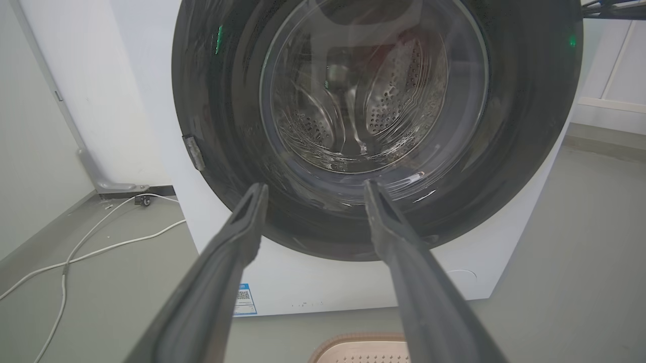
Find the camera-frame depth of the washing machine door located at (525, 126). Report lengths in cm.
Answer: 31.9 cm.
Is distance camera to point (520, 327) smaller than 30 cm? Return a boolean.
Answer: False
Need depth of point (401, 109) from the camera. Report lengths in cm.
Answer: 39.2 cm.
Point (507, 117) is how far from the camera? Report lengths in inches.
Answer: 12.6 in.
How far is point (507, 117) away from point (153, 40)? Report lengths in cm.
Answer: 45.1 cm.
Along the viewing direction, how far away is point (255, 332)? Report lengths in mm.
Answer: 553 mm.
